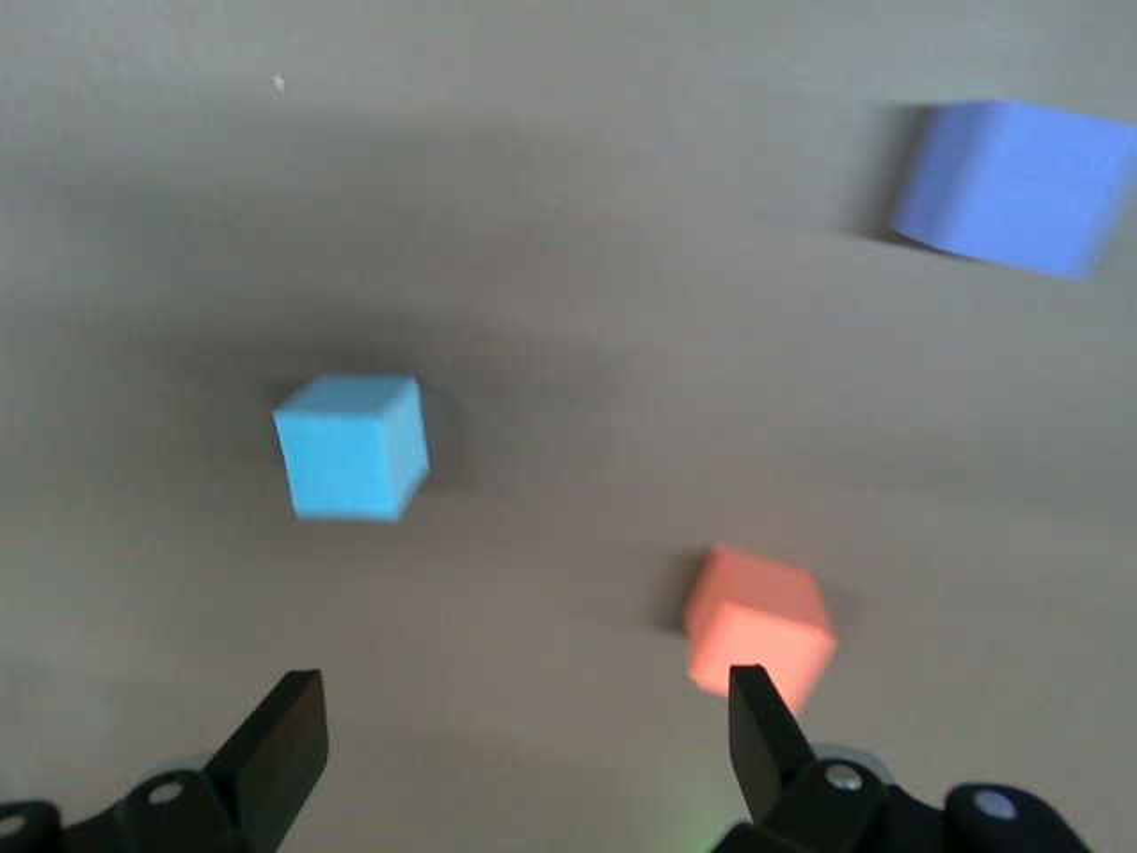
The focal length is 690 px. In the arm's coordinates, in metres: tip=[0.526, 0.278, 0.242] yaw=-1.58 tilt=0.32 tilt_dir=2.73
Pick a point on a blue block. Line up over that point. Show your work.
Blue block: pixel (1020, 185)
Where the gripper would land: (604, 361)
Offset right in the picture ~ 0.174 m
Offset up in the picture ~ 0.100 m
Picture right, in the arm's axes = (cos(yaw), sin(yaw)) = (cos(-1.58), sin(-1.58)) = (-0.009, -1.000)
Picture up, in the arm's axes = (-sin(yaw), cos(yaw)) = (1.000, -0.009)
Move = offset right * picture right + offset up * picture up = 0.174 * (-0.009, -1.000) + 0.100 * (1.000, -0.009) = (0.098, -0.175) m
Target = tip + move = (0.526, 0.278) + (0.098, -0.175) = (0.624, 0.103) m
Length of the move = sqrt(0.098**2 + (-0.175)**2) = 0.201 m
Lined up before moving (within 0.02 m)? 0.201 >= 0.02, so no
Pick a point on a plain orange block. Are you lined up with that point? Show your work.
Plain orange block: pixel (755, 612)
Where the gripper would land: (604, 361)
Offset right in the picture ~ 0.090 m
Offset up in the picture ~ -0.129 m
Picture right, in the arm's axes = (cos(yaw), sin(yaw)) = (cos(-1.58), sin(-1.58)) = (-0.009, -1.000)
Picture up, in the arm's axes = (-sin(yaw), cos(yaw)) = (1.000, -0.009)
Move = offset right * picture right + offset up * picture up = 0.090 * (-0.009, -1.000) + (-0.129) * (1.000, -0.009) = (-0.130, -0.089) m
Target = tip + move = (0.526, 0.278) + (-0.130, -0.089) = (0.396, 0.189) m
Length of the move = sqrt((-0.130)**2 + (-0.089)**2) = 0.158 m
Lined up (within 0.02 m)? 0.158 >= 0.02, so no
